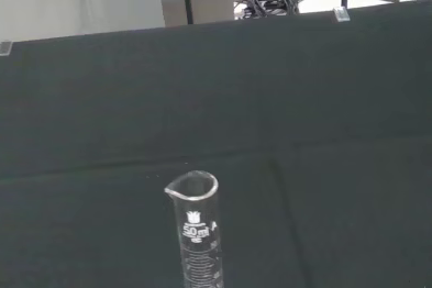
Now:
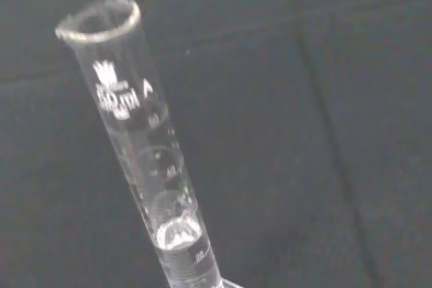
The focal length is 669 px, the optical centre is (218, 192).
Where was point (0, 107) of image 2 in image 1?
[31, 196]
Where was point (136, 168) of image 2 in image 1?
[196, 272]
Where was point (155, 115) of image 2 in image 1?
[214, 241]
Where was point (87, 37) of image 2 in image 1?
[186, 197]
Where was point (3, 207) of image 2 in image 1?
[43, 280]
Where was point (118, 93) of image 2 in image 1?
[197, 228]
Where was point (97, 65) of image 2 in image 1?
[189, 212]
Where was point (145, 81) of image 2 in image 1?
[214, 222]
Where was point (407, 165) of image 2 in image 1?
[351, 269]
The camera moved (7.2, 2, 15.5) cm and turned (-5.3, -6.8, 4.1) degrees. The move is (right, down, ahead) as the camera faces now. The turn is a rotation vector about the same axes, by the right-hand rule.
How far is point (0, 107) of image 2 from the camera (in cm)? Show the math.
Same point in image 1: (31, 196)
Lens distortion: small
With the camera's turn undone = (31, 196) rotated by (5.3, 6.8, -4.1) degrees = (112, 145)
Shift in x = 112 − 0 = 112 px
Pixels from centre = 112 − 218 = -106 px
Depth = (focal length × move right − pixels from centre × move ahead) / shift = (669 × 7.2 − (-106) × 15.5) / 112 = (4816.8 − (-1643)) / 112 = 6459.8 / 112 = 57.7 cm
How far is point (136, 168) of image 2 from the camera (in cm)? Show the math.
Same point in image 1: (196, 272)
Lens distortion: small
With the camera's turn undone = (196, 272) rotated by (5.3, 6.8, -4.1) degrees = (279, 208)
Shift in x = 279 − 136 = 143 px
Pixels from centre = 279 − 218 = 61 px
Depth = (focal length × move right − pixels from centre × move ahead) / shift = (669 × 7.2 − 61 × 15.5) / 143 = (4816.8 − 945.5) / 143 = 3871.3 / 143 = 27.1 cm
